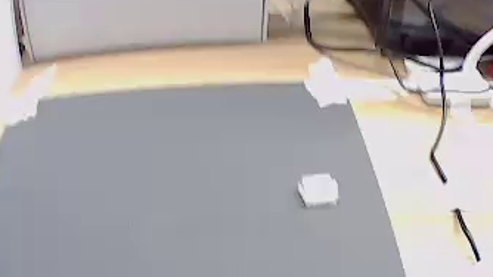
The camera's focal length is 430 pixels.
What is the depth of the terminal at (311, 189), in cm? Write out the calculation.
Actual span ~ 3.1 cm
Edges: (297, 191), (337, 188)
Span in the image = sqrt((337 - 297)**2 + (191 - 188)**2) = 40 px
Distance from the camera = focal length * actual span / span in the image = 430 * 3.1 / 40 = 33.3 cm
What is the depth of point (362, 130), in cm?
39.5
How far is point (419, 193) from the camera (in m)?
0.340
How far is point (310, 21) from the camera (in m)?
0.560
